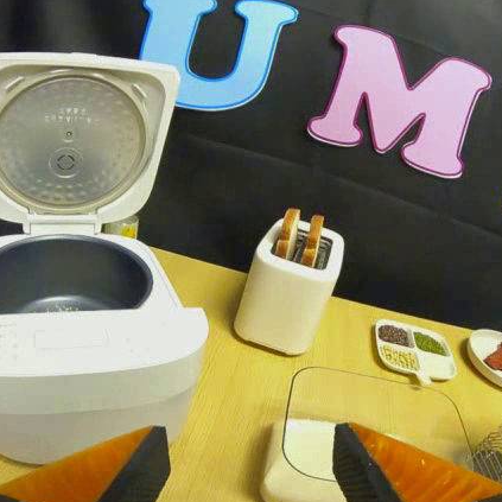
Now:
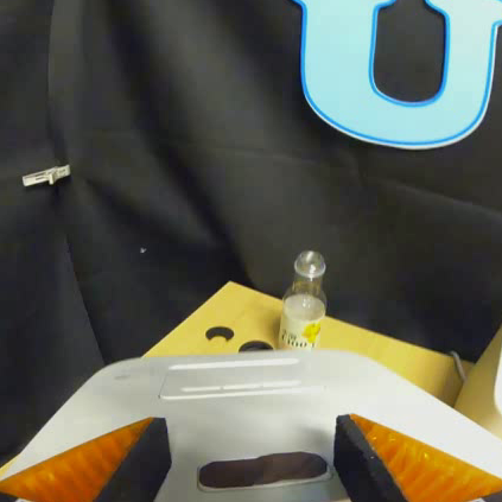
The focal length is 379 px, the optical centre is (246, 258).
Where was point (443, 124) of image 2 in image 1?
[232, 93]
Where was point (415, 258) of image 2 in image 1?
[209, 193]
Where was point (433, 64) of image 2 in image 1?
[231, 52]
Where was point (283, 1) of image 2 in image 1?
[138, 8]
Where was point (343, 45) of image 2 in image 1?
[171, 40]
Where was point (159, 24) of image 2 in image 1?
[47, 19]
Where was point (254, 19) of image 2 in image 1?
[115, 20]
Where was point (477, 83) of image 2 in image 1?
[261, 64]
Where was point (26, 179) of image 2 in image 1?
out of view
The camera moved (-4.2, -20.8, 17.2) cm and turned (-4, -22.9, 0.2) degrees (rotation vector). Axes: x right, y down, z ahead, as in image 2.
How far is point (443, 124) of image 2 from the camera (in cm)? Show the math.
In image 1: (232, 93)
Lens distortion: too large to triangulate
Estimated depth ≈ 45.8 cm
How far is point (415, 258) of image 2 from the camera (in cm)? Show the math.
In image 1: (209, 193)
Lens distortion: too large to triangulate
Estimated depth ≈ 57.0 cm
